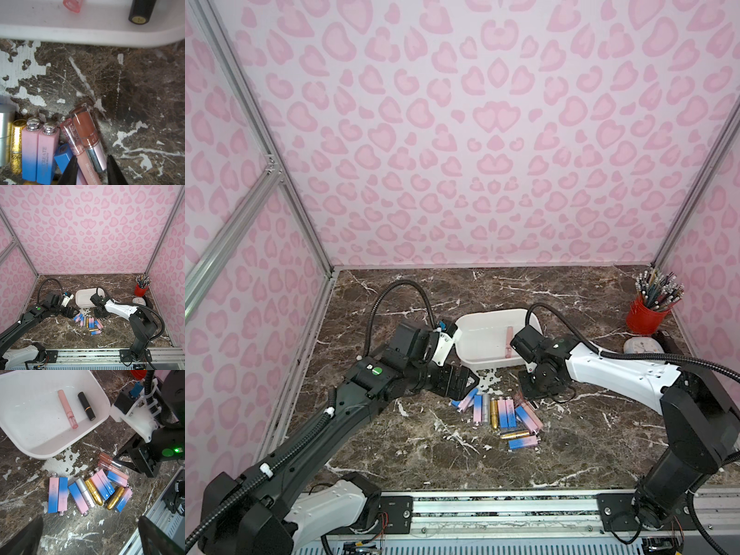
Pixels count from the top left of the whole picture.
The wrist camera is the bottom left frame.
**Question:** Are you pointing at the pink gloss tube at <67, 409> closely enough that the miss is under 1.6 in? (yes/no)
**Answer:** no

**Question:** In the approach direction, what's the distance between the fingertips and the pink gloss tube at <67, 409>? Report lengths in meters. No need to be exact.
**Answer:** 0.25 m.

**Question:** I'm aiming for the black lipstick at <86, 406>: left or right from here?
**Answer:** Going by the photo, left.

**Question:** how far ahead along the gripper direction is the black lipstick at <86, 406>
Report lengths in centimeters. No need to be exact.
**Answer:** Looks like 28 cm.

